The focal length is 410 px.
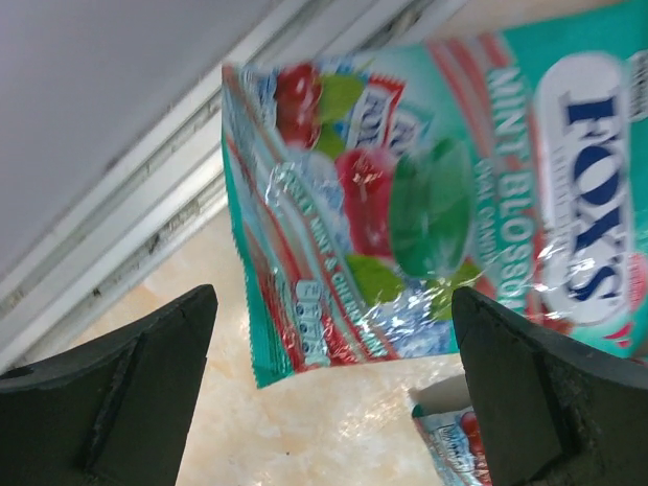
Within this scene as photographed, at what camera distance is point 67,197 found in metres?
0.208

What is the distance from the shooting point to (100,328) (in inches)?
8.43

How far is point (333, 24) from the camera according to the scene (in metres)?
0.172

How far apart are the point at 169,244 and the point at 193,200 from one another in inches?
1.00

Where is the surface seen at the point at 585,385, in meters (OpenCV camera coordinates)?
(0.046, 0.025, 0.069)

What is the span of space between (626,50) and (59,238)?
26.2 cm

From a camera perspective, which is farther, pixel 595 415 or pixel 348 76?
pixel 348 76

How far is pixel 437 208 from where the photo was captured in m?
0.148

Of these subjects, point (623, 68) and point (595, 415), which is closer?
point (595, 415)

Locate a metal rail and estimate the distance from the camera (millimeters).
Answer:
(148,192), 198 millimeters

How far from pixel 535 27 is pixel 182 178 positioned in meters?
0.157

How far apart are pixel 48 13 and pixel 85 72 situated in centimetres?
2.8

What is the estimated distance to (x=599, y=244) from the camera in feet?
0.469

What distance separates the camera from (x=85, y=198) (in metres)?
0.208

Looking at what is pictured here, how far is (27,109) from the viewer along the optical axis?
193 mm

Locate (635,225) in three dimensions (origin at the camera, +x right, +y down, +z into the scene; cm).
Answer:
(11.2, -0.6, 14.3)

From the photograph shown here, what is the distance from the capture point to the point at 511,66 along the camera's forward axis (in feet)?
0.455

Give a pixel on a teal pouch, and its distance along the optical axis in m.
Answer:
(441, 203), 0.147 m
